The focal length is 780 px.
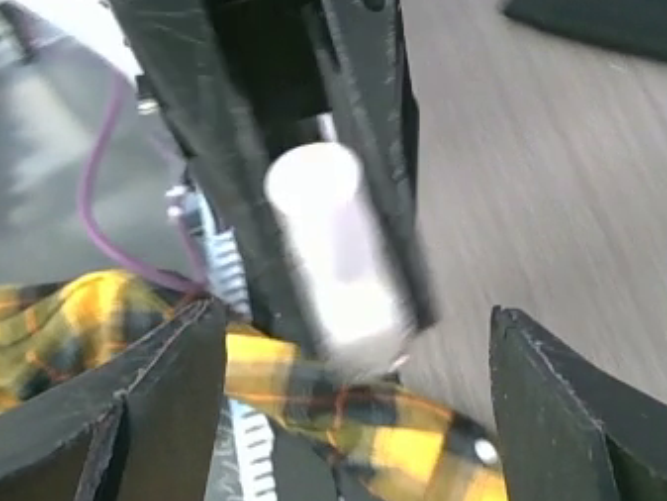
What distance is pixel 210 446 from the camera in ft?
0.448

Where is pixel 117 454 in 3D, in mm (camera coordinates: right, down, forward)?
(-24, 23, 88)

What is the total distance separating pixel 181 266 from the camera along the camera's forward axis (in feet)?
2.078

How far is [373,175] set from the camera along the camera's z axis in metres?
0.179

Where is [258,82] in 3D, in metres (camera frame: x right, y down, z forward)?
(-0.021, -0.047, 0.217)

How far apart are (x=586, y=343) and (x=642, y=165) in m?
0.130

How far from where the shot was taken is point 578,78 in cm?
55.8

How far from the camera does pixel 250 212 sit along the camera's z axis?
0.180 meters

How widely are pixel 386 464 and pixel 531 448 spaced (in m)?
0.372

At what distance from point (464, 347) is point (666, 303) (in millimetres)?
132

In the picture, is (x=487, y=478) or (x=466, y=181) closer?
(x=487, y=478)

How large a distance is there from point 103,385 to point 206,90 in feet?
0.303

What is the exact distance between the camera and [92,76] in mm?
758

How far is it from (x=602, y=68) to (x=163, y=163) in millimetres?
372

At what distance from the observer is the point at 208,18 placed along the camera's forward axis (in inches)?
6.71

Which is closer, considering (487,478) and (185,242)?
(487,478)

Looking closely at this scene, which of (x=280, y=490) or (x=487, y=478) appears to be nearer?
(x=487, y=478)

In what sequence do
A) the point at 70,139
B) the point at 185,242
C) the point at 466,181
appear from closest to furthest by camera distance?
the point at 466,181 → the point at 185,242 → the point at 70,139

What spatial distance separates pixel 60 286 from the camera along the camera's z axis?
1.994ft

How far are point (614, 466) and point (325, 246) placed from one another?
87 millimetres

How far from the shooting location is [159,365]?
106mm

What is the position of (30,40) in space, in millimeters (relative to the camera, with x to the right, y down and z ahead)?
(-315, -219, 810)

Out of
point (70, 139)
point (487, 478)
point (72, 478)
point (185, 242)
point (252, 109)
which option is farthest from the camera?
point (70, 139)
